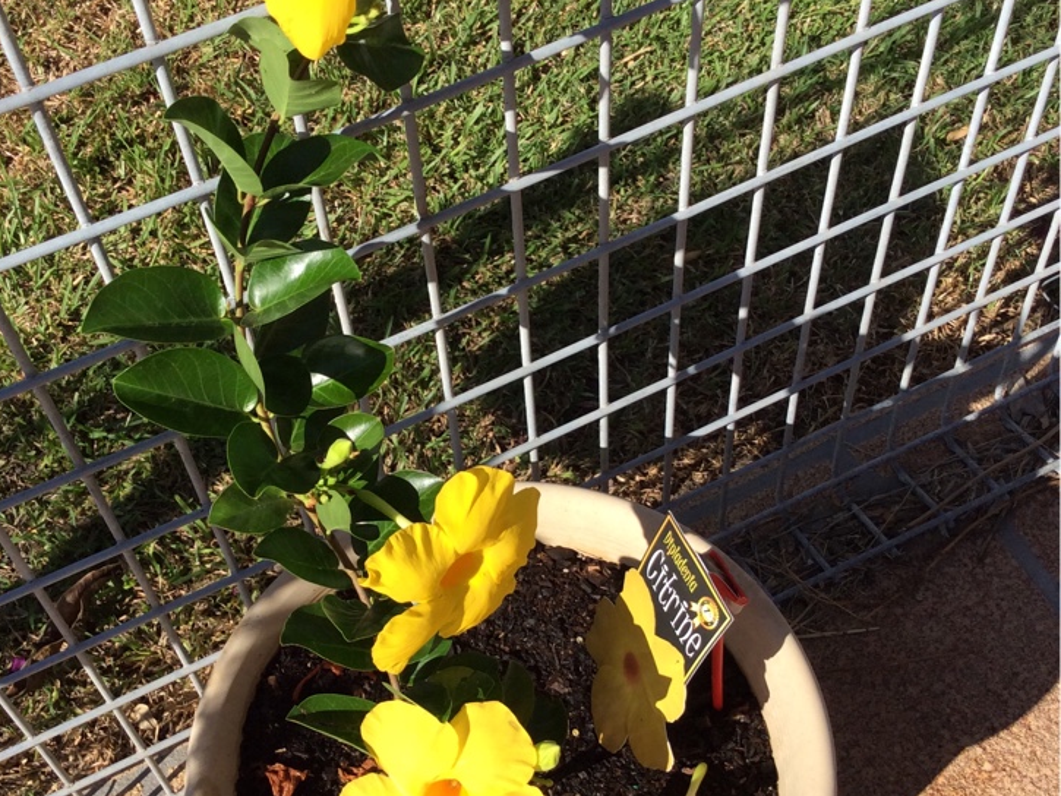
**Question:** The green leaf at pixel (x=160, y=306): how wide? Give it in centimetres.
**Answer:** Approximately 3.0 cm.

**Question:** I need the length of the green leaf at pixel (x=160, y=306). Give it in centimetres.
**Answer:** Approximately 5.2 cm.

**Question:** Estimate the true distance between the plastic plant tag at pixel (x=684, y=596) and the green leaf at pixel (x=160, y=306). Give it in centimetres.
**Answer:** Approximately 27.5 cm.

**Question:** What distance is the red tag stake at pixel (x=736, y=602) from the camera at? Give it in centimetres.
**Answer:** Approximately 90.3 cm.

